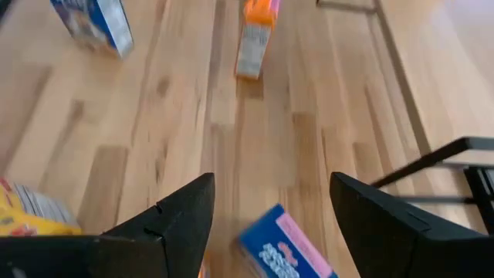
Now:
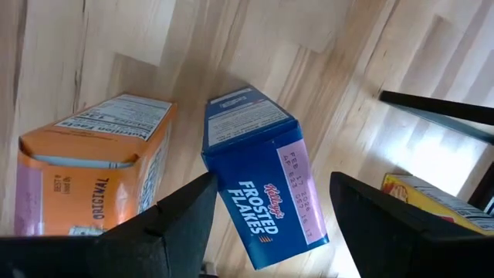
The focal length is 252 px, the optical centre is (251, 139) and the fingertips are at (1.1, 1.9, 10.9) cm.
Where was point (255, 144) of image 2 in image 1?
[265, 223]
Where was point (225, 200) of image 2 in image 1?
[259, 261]
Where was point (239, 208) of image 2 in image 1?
[268, 263]
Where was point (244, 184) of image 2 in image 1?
[266, 246]
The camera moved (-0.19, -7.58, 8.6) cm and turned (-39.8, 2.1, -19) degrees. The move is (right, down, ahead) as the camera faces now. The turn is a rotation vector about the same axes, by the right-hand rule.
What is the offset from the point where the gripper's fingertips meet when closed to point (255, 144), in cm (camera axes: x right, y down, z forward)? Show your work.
In image 1: (265, 223)
Lens distortion: small
Corrected for the turn = (265, 223) rotated by (39.8, -2.1, 19) degrees = (257, 42)
Parallax in y = 42 - 144 = -102 px
Pixels from centre = 42 - 139 = -97 px
Depth = (focal length * move down - pixels from centre * move ahead) / parallax = (252 * (-7.58) - (-97) * 8.6) / (-102) = (-1910.16 - (-834.2)) / (-102) = -1075.96 / (-102) = 10.5 cm
Right of the camera = (x - centre x) * depth / focal length = (255 - 251) * 10.5 / 252 = 0.2 cm
Down from the camera = (y - centre y) * depth / focal length = (144 - 139) * 10.5 / 252 = 0.2 cm
Offset = (right, down, depth) - fingertips = (0.2, 0.2, 10.5) - (1.1, 1.9, 10.9) = (-0.9, -1.7, -0.4) cm
Is that point where the fingertips would close? maybe
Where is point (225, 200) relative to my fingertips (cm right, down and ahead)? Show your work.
In image 1: (259, 261)
Lens distortion: small
Corrected for the turn = (259, 261) rotated by (39.8, -2.1, 19) degrees = (241, 74)
Parallax in y = 74 - 200 = -126 px
Pixels from centre = 74 - 139 = -65 px
Depth = (focal length * move down - pixels from centre * move ahead) / parallax = (252 * (-7.58) - (-65) * 8.6) / (-126) = (-1910.16 - (-559)) / (-126) = -1351.16 / (-126) = 10.7 cm
Right of the camera = (x - centre x) * depth / focal length = (225 - 251) * 10.7 / 252 = -1.1 cm
Down from the camera = (y - centre y) * depth / focal length = (200 - 139) * 10.7 / 252 = 2.6 cm
Offset = (right, down, depth) - fingertips = (-1.1, 2.6, 10.7) - (1.1, 1.9, 10.9) = (-2.2, 0.7, -0.2) cm
Is that point where the fingertips would close? maybe
